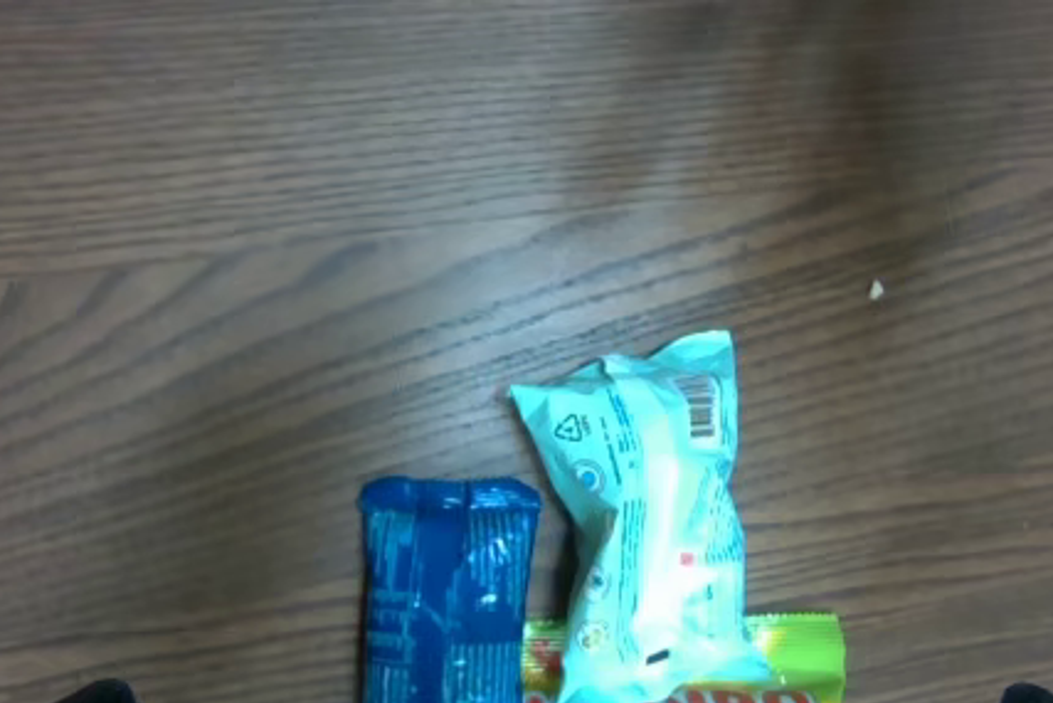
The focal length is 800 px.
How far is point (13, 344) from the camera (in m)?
0.265
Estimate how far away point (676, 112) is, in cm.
30.1
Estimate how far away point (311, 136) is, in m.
0.278
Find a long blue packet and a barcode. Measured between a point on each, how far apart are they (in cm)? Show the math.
Long blue packet: at (447, 529), depth ≈ 27.4 cm
Barcode: at (694, 386), depth ≈ 27.8 cm
Offset in the image plane ≈ 9.8 cm
Depth offset = 27.8 - 27.4 = 0.4 cm
Total distance = √(offset in the image plane² + depth offset²) = √(9.8² + 0.4²) = 9.8 cm
